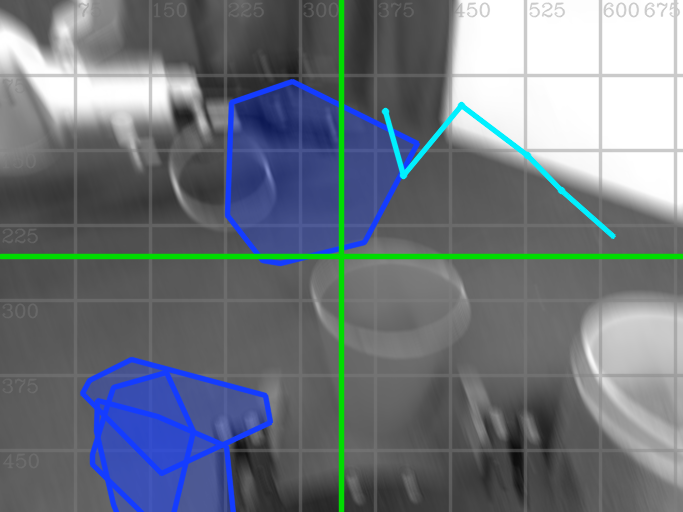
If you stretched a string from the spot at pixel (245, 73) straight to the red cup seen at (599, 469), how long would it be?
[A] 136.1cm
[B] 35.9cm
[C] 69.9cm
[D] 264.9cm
[B] 35.9cm
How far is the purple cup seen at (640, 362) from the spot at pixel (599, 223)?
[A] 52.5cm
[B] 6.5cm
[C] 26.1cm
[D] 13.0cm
[C] 26.1cm
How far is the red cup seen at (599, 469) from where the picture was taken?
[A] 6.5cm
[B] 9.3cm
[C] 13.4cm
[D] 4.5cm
[C] 13.4cm
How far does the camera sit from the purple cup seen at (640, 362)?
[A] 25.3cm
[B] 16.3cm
[B] 16.3cm
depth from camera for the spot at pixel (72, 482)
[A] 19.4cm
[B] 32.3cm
[A] 19.4cm
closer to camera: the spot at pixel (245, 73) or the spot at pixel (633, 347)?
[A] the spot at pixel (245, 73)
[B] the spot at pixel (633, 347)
[B] the spot at pixel (633, 347)
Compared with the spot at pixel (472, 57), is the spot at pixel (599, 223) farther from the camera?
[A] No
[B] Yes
[A] No
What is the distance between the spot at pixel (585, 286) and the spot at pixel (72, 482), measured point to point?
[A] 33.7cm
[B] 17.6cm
[A] 33.7cm
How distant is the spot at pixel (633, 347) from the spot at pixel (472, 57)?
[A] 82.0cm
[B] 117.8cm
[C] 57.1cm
[A] 82.0cm
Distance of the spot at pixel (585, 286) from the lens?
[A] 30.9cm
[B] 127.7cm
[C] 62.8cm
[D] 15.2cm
[A] 30.9cm
